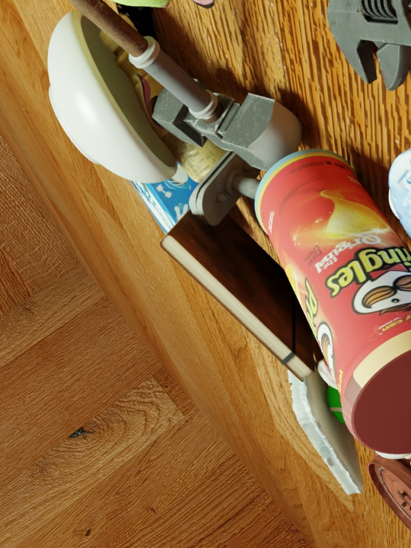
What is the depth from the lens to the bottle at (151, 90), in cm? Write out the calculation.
Opposite edges: (99, 33), (222, 158)
Real size across the view ≈ 16.5 cm
Apparent size = sqrt((222 - 99)^2 + (158 - 33)^2) = 175 px
Focal length ≈ 700 px
Distance from the camera = focal length * real size / apparent size = 700 * 16.5 / 175 = 66.0 cm
